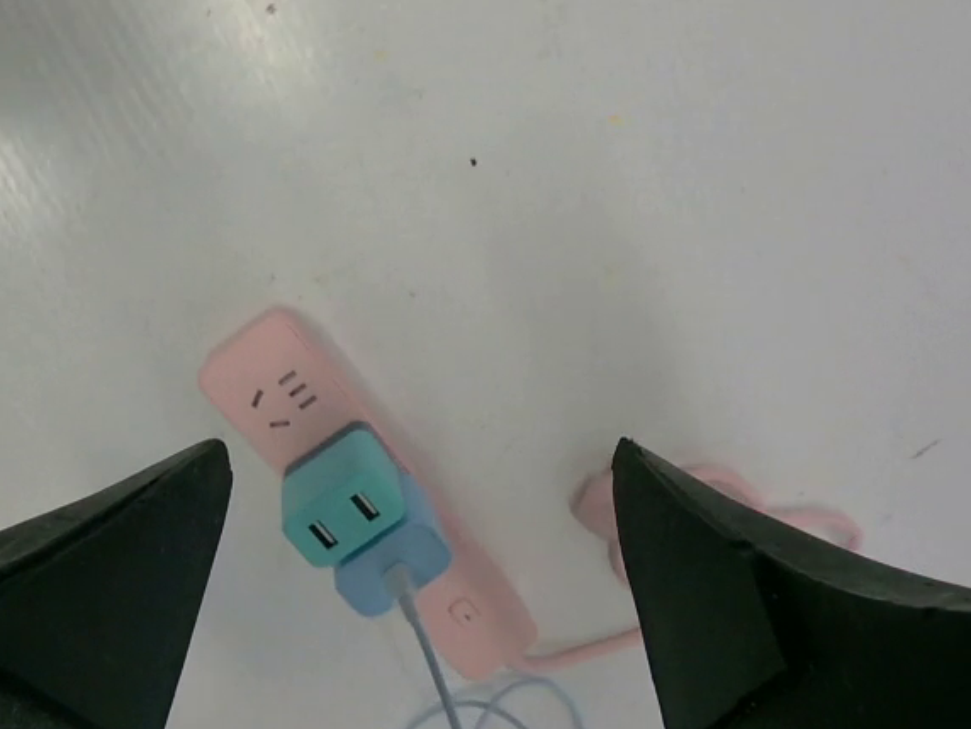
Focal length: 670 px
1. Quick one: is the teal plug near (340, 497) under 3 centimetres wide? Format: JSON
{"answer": false}
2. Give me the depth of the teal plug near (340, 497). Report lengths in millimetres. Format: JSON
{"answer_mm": 231}
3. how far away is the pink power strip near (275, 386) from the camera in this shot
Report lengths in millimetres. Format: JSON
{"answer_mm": 260}
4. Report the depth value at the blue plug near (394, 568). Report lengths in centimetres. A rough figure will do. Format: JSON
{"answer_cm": 24}
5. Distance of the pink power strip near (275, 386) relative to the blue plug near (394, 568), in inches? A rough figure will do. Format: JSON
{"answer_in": 3}
